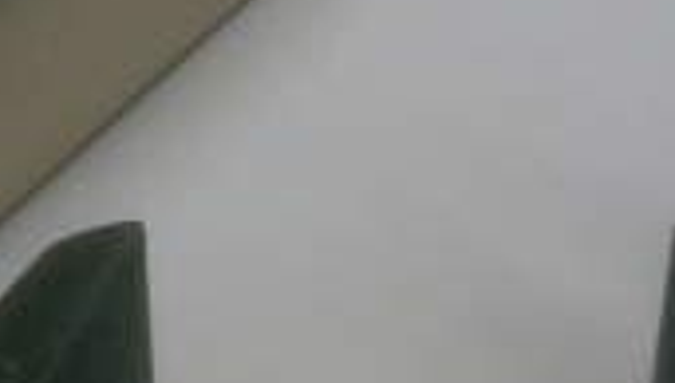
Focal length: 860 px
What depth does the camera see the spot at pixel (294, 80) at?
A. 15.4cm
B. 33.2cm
B.
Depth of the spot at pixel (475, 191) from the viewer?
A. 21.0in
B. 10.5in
B.
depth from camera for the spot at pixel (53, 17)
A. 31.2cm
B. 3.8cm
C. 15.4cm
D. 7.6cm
A.
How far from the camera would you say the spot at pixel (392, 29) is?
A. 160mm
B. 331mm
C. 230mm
B.
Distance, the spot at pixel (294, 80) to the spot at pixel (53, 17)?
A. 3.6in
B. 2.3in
A.
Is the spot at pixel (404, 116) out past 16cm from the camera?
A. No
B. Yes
B.
